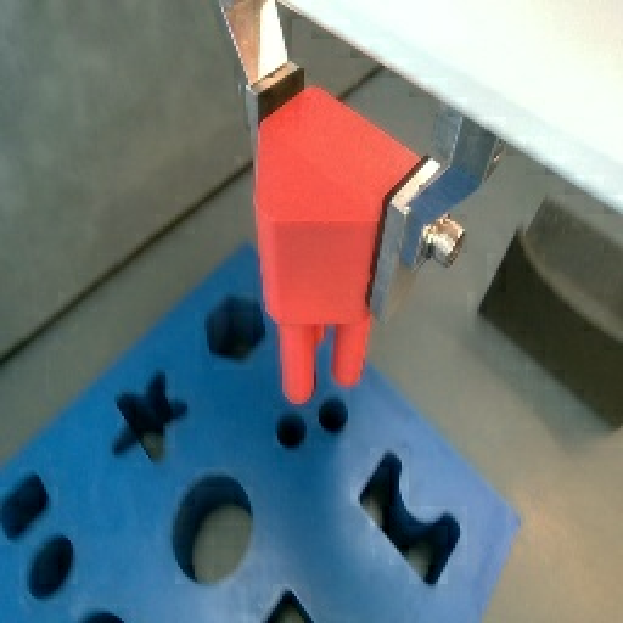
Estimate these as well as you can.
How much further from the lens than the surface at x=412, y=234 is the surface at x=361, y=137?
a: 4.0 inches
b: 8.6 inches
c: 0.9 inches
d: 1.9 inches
c
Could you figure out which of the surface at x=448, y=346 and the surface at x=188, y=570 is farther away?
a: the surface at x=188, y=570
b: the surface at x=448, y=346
b
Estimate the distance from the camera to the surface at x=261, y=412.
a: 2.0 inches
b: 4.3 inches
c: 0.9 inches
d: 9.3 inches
d
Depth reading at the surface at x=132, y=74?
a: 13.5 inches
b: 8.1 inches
a
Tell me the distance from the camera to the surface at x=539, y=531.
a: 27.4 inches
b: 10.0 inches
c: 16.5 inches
b
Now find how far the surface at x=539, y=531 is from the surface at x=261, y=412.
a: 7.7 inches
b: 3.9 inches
a
